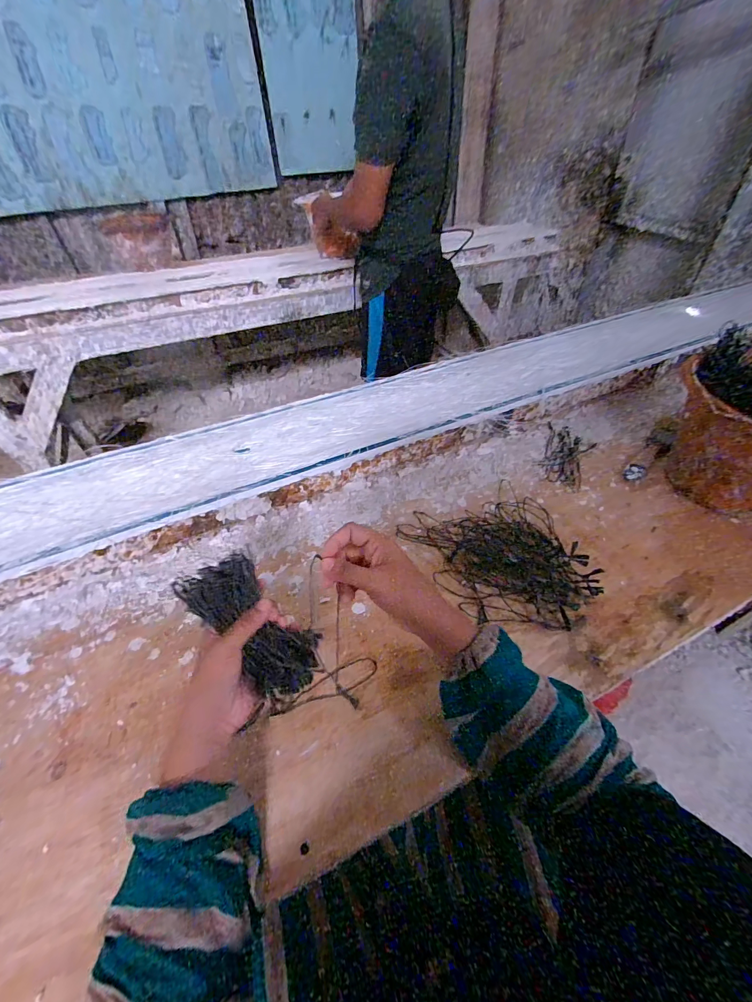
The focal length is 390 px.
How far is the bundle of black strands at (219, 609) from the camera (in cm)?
35.3
